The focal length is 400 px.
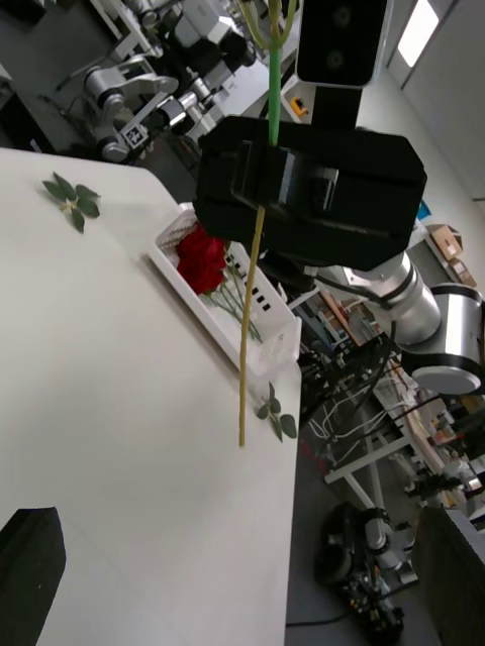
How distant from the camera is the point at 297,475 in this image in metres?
2.53

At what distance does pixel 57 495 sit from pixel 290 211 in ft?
1.04

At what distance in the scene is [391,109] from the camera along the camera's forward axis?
16.774ft

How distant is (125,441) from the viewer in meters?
0.44

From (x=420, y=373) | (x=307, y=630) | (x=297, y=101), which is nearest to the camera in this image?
(x=420, y=373)

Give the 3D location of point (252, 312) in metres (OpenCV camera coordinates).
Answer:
(0.030, -0.027, 1.000)

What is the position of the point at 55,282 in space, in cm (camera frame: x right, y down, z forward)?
(-23.5, -5.2, 50.0)

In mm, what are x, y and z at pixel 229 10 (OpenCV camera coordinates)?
(-52, -1570, 1962)

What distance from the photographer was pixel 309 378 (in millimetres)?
1170

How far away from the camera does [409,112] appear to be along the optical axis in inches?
199.80

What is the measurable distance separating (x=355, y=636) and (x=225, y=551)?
2.14 metres

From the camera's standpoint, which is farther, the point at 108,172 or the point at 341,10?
the point at 108,172

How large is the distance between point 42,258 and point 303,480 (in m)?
2.42

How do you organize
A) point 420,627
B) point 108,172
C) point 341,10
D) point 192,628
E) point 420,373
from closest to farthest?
point 341,10 → point 192,628 → point 420,373 → point 108,172 → point 420,627

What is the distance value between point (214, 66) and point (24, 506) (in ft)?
7.32

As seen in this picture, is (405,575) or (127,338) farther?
(405,575)

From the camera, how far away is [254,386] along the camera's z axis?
82.4 cm

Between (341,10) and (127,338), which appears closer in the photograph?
(341,10)

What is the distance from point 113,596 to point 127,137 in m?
2.06

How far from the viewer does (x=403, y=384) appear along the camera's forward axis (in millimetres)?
3261

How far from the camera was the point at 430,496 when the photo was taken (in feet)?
6.78

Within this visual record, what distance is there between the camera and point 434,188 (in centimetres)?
513.8

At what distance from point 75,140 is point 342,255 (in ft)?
7.93
